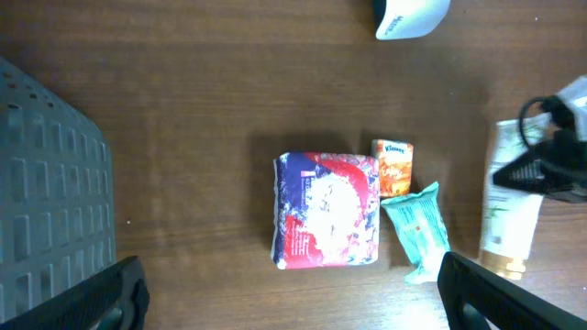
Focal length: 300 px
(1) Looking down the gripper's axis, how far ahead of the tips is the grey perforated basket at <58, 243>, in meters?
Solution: 0.111
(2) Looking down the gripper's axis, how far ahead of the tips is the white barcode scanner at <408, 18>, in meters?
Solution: 0.367
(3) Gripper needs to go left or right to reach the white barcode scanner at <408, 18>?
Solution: right
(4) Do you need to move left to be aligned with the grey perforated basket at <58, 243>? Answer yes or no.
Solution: yes
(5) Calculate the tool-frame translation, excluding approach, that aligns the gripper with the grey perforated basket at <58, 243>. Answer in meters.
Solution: left 0.187 and down 0.086
